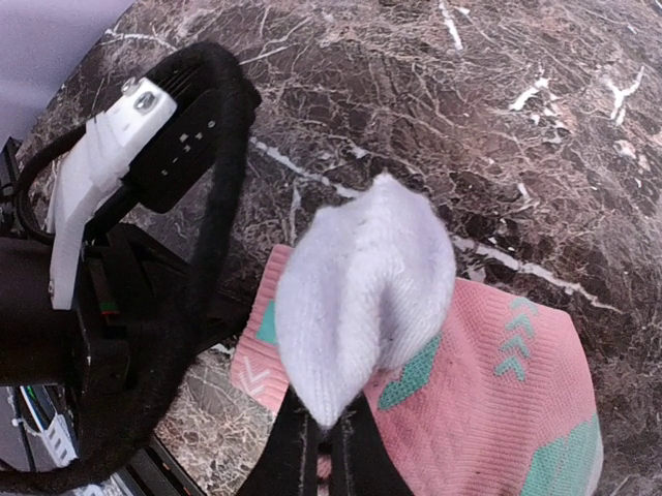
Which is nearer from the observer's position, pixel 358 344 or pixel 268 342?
pixel 358 344

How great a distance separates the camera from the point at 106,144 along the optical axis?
88mm

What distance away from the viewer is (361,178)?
19.3 cm

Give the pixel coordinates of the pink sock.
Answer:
(497, 414)

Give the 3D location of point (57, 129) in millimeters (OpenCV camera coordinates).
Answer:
(-283, -128, 294)

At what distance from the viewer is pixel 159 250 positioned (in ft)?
0.46

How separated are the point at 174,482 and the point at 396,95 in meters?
0.28

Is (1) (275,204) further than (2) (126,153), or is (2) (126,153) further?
(1) (275,204)

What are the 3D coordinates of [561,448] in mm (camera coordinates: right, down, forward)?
(105, 87, 113)

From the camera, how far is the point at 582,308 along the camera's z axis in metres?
0.15

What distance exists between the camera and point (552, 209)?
162mm

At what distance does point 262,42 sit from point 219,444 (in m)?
0.28

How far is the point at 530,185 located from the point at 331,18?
0.596 ft

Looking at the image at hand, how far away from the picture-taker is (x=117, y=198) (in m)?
0.11

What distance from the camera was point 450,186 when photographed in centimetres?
17.9

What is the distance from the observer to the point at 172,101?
87 mm

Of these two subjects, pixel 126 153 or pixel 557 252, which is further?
pixel 557 252

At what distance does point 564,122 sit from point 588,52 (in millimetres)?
72
